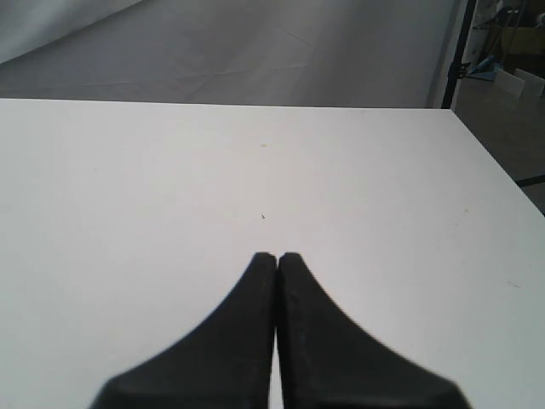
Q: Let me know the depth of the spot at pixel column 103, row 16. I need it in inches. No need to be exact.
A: 38in
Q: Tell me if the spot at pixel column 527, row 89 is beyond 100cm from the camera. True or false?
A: true
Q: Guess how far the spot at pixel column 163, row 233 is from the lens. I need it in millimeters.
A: 387mm
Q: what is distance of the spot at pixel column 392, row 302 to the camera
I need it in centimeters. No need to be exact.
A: 33cm
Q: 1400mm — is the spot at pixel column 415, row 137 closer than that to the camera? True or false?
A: true
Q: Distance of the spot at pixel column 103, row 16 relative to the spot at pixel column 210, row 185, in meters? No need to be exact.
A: 0.70m
